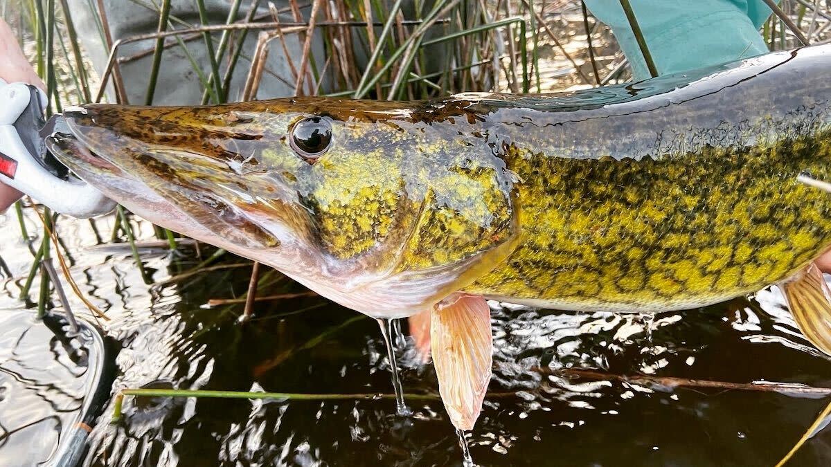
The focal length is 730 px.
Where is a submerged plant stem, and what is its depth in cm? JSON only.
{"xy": [251, 396], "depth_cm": 25.6}
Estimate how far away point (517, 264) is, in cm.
21.8
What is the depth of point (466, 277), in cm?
21.6
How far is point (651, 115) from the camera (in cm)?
21.8
